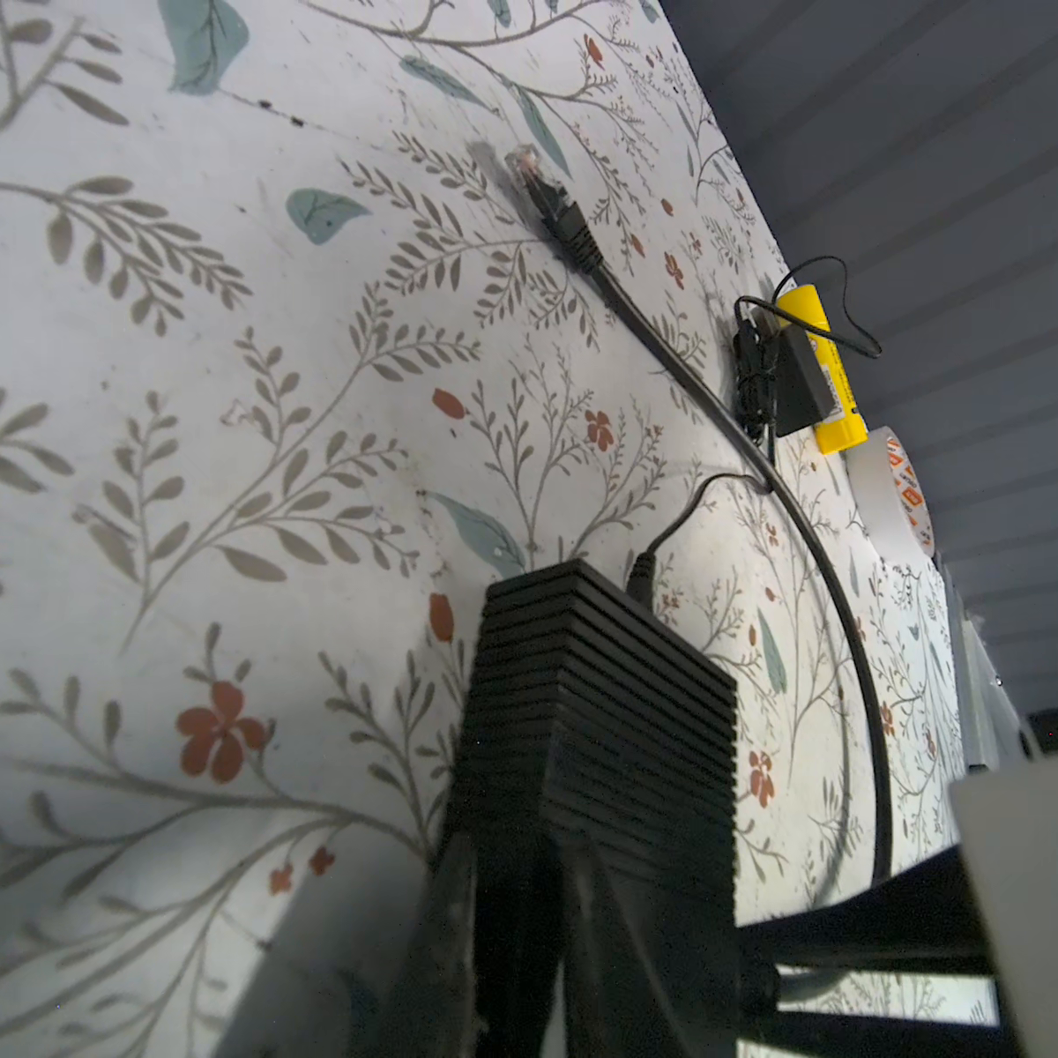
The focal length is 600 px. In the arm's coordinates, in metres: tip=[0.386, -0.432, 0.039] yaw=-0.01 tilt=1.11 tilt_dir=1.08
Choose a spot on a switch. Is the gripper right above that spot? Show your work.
Switch: at (598, 715)
Spot straight below the gripper: (515, 873)
Gap right in the picture ≈ 0.017 m
Gap up in the picture ≈ 0.024 m
Picture right, in the arm's axes = (cos(yaw), sin(yaw)) = (cos(-0.01), sin(-0.01)) = (1.000, -0.010)
Picture up, in the arm's axes = (-sin(yaw), cos(yaw)) = (0.010, 1.000)
Move = gap right * picture right + gap up * picture up = 0.017 * (1.000, -0.010) + 0.024 * (0.010, 1.000) = (0.017, 0.024) m
New position = tip + move = (0.386, -0.432) + (0.017, 0.024) = (0.403, -0.408) m
Distance to move = sqrt(0.017^2 + 0.024^2) = 0.029 m
Lined up (within 0.02 m)? 0.029 >= 0.02, so no
